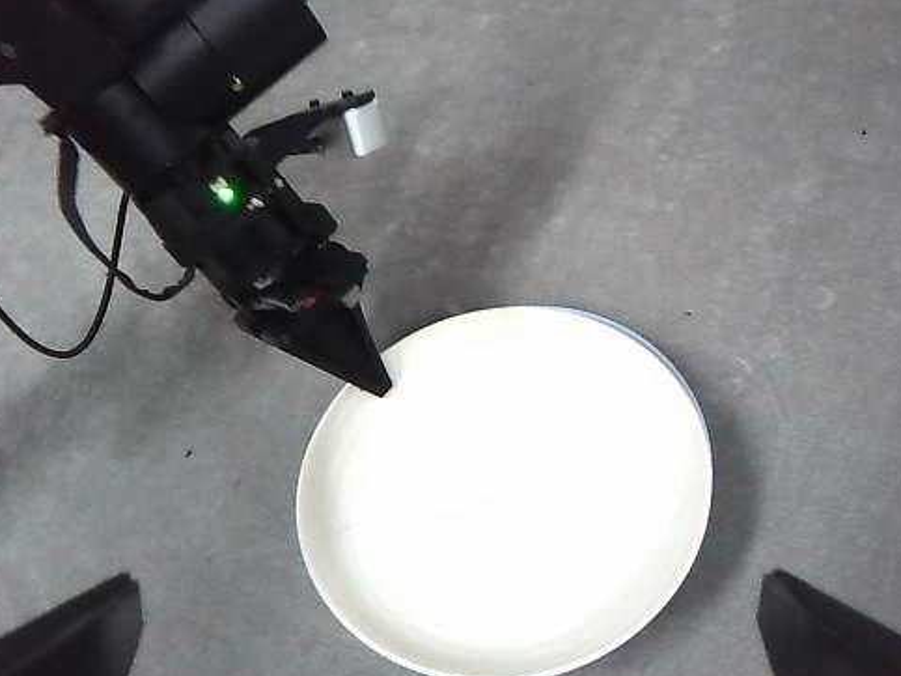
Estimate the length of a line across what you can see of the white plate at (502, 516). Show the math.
True size ≈ 21.5 cm
Opposite edges: (297, 494), (709, 494)
Size in the image = 709 - 297 = 412 px
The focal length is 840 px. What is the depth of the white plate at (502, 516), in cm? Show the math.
Distance from the camera = focal length × true size / size in the image = 840 × 21.5 / 412 = 43.8 cm
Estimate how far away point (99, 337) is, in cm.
58.4
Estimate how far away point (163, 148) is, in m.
0.345
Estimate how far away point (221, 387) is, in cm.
53.9
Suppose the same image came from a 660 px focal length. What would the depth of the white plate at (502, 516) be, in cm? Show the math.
Distance from the camera = focal length × true size / size in the image = 660 × 21.5 / 412 = 34.4 cm
